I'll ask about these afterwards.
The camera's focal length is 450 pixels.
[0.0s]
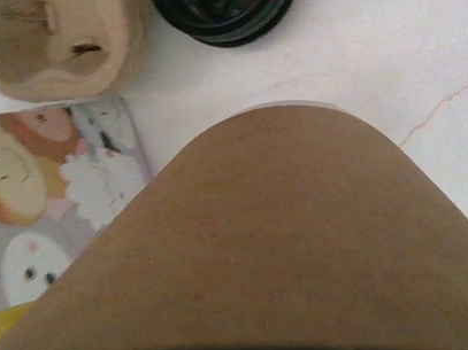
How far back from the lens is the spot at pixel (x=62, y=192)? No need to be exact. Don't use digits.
ten inches
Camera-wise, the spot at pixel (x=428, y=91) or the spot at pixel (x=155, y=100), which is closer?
the spot at pixel (x=428, y=91)
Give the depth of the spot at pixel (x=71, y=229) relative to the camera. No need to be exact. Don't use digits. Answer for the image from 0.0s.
nine inches
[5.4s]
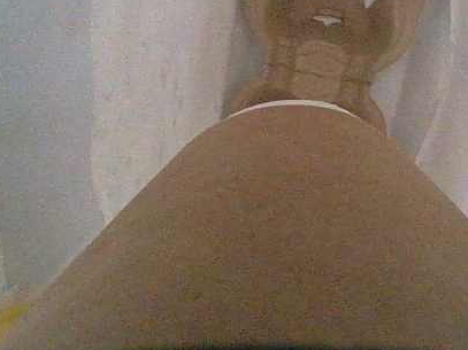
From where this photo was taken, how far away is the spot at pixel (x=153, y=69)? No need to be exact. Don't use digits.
thirteen inches
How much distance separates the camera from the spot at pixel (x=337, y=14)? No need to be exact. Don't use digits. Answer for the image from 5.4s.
twelve inches
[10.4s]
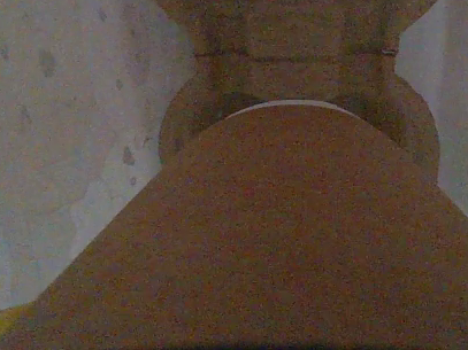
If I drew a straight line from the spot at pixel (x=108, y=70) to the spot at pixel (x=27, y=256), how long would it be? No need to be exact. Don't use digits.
five inches
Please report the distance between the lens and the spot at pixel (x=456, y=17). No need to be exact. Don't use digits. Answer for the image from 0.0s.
ten inches
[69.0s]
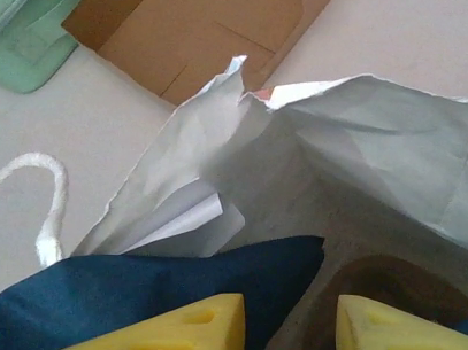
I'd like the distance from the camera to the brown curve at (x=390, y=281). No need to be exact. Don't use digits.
eleven inches
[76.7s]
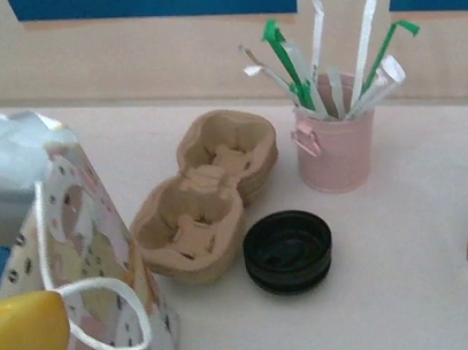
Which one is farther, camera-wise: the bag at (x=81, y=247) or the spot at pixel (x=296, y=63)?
the spot at pixel (x=296, y=63)
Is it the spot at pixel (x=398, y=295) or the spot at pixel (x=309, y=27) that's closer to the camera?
the spot at pixel (x=398, y=295)
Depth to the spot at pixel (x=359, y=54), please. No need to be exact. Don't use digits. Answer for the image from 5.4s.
twelve inches
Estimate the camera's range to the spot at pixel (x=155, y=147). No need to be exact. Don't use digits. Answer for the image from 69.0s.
five inches
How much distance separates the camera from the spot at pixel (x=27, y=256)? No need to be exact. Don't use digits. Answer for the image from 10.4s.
eleven inches
